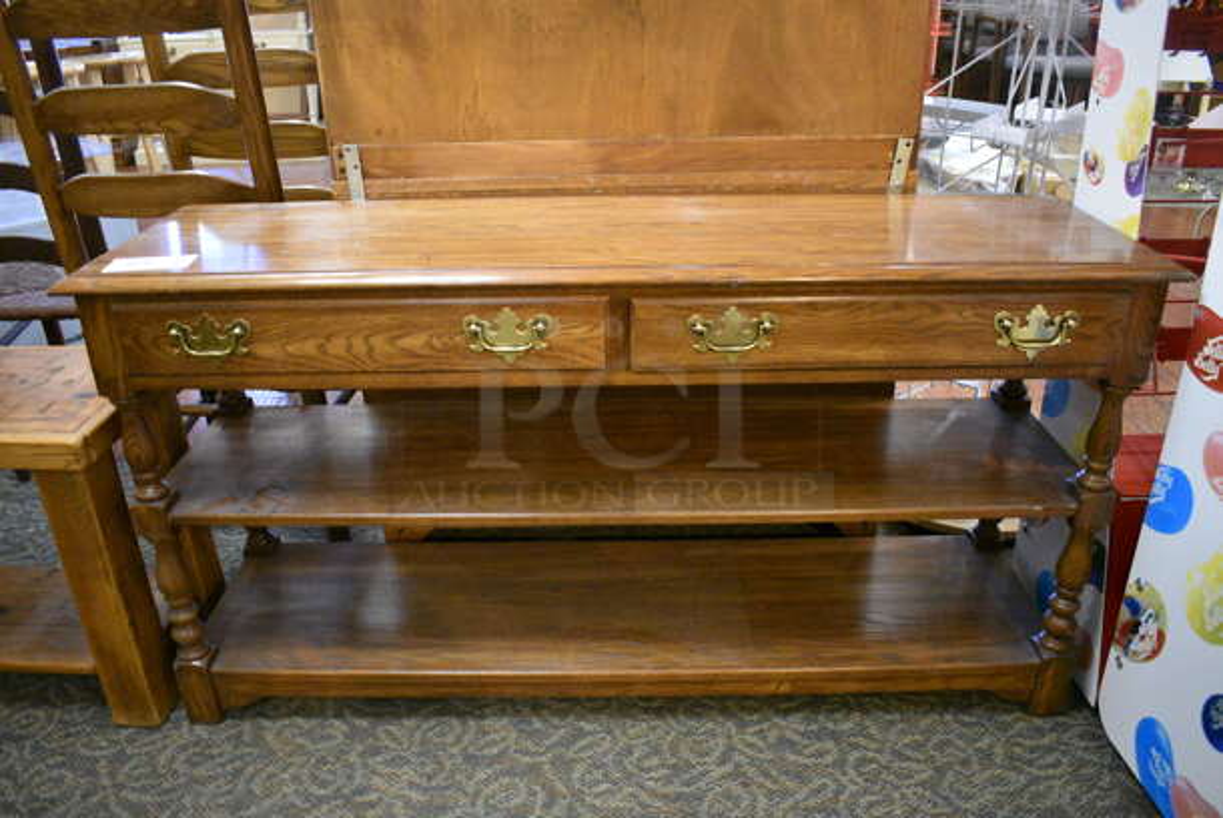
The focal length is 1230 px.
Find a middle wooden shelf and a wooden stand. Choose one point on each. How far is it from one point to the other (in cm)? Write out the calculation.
Middle wooden shelf: pixel (620, 460), depth ≈ 187.7 cm
Wooden stand: pixel (614, 436), depth ≈ 193.8 cm
Gap in the image plane ≈ 3.6 cm
Depth gap = 193.8 - 187.7 = 6.1 cm
Total distance = √(gap in the image plane² + depth gap²) = √(3.6² + 6.1²) = 7.1 cm
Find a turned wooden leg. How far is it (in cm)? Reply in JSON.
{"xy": [1077, 560], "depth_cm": 180.2}
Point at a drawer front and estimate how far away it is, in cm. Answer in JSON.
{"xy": [873, 333], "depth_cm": 162.7}
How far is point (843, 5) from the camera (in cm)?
196.6
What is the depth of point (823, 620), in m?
1.99
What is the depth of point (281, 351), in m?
1.64
